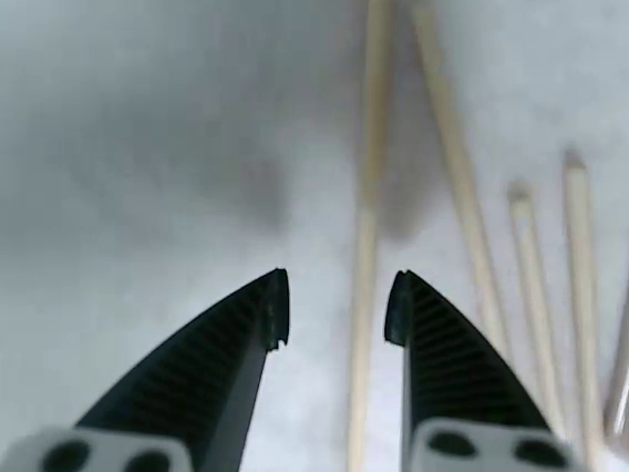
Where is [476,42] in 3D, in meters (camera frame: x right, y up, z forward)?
(0.045, 0.054, 0.139)

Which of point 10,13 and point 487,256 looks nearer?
point 10,13

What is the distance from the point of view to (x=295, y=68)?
0.448 ft

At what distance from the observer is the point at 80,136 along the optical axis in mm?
137

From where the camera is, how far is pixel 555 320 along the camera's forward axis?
0.170 metres

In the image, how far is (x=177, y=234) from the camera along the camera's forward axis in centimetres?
14.9

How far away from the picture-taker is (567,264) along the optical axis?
164 millimetres

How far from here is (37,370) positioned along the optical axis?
0.158 metres

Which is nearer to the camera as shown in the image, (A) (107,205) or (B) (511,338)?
(A) (107,205)

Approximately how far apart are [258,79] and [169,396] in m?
0.086

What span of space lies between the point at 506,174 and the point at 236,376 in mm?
102

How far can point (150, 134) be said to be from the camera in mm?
139

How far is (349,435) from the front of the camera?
0.575 feet

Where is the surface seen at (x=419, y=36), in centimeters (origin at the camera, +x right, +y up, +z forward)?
(2.9, 5.5, 13.7)

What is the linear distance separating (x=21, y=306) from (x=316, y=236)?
91mm

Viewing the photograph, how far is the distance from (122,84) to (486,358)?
11.2 centimetres

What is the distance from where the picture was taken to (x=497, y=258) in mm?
161

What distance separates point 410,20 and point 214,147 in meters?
0.064

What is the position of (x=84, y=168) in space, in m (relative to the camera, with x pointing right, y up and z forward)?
(-0.065, 0.019, 0.140)
